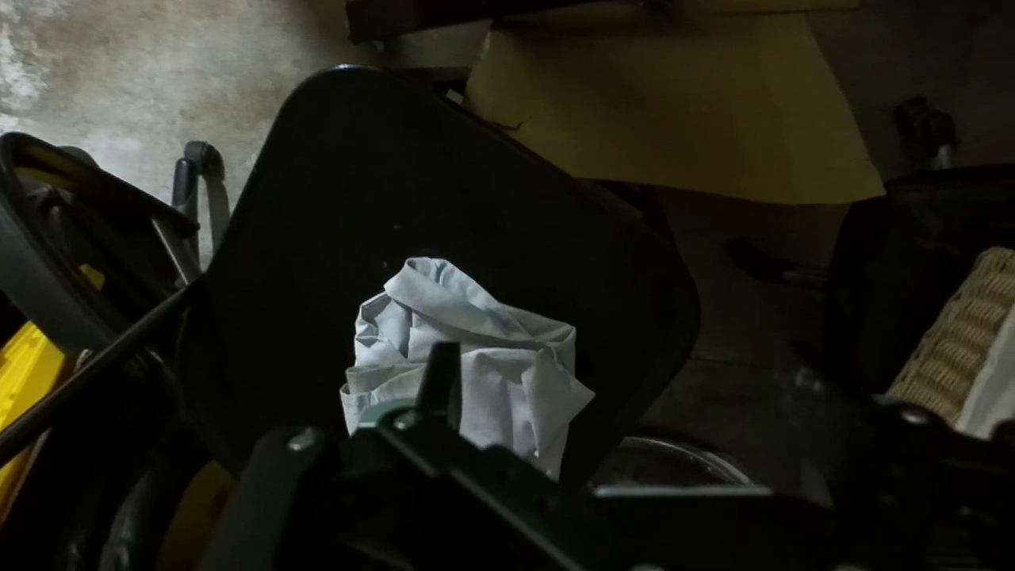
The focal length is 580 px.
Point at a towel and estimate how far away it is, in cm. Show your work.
Location: (523, 391)
Edges: (355, 337), (587, 388)
Size in the image = √((587 − 355)² + (388 − 337)²) = 238 px
True size ≈ 20.0 cm
Distance = focal length × true size / size in the image = 580 × 20.0 / 238 = 48.7 cm
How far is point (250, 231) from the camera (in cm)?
49.7
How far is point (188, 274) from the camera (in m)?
0.890
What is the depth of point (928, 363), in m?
0.736
